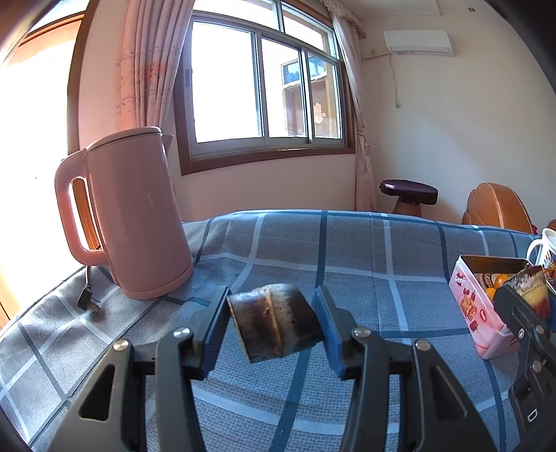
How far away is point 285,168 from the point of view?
1.441m

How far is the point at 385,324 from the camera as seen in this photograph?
0.632 feet

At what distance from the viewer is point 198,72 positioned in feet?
2.918

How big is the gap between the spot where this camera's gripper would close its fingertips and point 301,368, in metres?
0.090

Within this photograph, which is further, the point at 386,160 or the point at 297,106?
the point at 386,160

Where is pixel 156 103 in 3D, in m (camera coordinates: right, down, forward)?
(-0.478, -0.557, 0.658)

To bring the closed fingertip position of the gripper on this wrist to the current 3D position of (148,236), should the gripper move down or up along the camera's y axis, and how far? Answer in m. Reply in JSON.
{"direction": "up", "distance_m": 0.036}

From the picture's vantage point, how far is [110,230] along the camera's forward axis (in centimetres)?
22.1

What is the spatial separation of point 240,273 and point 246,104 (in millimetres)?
1293

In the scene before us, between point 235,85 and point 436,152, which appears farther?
point 436,152

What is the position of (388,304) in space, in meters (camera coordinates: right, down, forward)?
(0.141, 0.080, 0.220)

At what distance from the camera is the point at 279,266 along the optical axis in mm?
304

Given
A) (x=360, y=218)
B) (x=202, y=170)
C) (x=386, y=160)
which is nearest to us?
(x=360, y=218)

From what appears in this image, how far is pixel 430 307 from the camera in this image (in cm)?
20.0

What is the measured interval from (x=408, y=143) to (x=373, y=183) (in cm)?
65.0

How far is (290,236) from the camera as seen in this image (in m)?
0.329

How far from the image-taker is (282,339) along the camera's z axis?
8.3 centimetres

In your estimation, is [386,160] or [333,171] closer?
[333,171]

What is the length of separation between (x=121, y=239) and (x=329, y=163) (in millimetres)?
1851

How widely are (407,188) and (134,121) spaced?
6.587ft

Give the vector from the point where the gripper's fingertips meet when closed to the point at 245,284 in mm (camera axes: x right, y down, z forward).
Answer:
(-34, 28, 147)

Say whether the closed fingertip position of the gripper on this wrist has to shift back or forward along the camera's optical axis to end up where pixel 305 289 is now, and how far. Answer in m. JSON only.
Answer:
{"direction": "forward", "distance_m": 0.135}

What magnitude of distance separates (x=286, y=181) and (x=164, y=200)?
129.0cm

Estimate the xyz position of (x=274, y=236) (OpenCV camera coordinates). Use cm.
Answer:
(0.5, -0.3, 33.2)

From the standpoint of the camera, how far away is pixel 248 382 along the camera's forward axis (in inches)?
5.86

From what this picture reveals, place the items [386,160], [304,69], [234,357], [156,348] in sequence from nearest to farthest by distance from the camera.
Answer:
[156,348], [234,357], [304,69], [386,160]

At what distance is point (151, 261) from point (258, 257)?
6.21 inches
